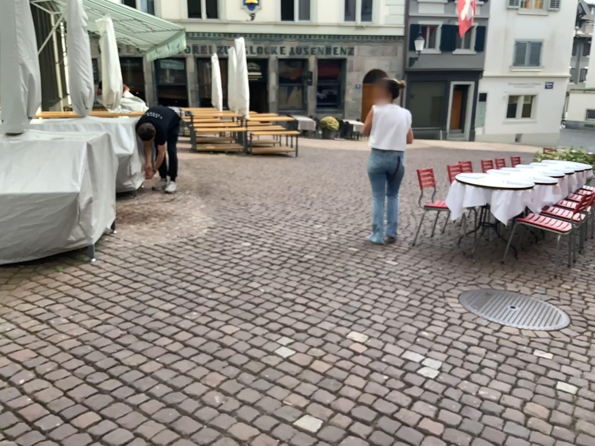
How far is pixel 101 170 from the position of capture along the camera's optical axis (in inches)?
167

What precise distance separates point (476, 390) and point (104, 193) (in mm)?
3260

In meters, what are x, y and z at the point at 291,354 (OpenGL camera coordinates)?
(-0.03, -0.71, -2.73)

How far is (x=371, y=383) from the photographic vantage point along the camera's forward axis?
251 centimetres

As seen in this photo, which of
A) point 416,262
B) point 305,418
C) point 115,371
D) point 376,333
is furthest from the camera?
point 416,262

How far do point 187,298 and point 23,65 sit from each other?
2.20 metres

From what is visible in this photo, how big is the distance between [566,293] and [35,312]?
387 centimetres

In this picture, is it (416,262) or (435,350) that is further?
(416,262)

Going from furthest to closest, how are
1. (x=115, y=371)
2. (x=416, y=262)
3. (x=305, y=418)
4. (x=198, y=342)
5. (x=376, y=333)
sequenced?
(x=416, y=262), (x=376, y=333), (x=198, y=342), (x=115, y=371), (x=305, y=418)

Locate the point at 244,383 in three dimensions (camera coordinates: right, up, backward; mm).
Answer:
(-254, -762, -2423)

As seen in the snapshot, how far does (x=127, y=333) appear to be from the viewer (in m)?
2.83

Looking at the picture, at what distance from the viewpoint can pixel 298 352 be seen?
277 cm

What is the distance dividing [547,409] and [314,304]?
58.9 inches

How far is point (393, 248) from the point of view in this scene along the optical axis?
16.1ft

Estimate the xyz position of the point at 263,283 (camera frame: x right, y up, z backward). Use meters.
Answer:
(-0.25, -0.44, -3.72)

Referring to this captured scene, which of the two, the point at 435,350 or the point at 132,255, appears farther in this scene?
the point at 132,255

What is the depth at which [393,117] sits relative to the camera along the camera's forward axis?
473 cm

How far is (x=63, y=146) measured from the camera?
397 centimetres

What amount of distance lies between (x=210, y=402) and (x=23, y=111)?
2.93 meters

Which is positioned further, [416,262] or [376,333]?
[416,262]

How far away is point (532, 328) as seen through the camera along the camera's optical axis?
3316mm

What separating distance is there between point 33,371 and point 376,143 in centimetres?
346

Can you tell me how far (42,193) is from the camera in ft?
11.5
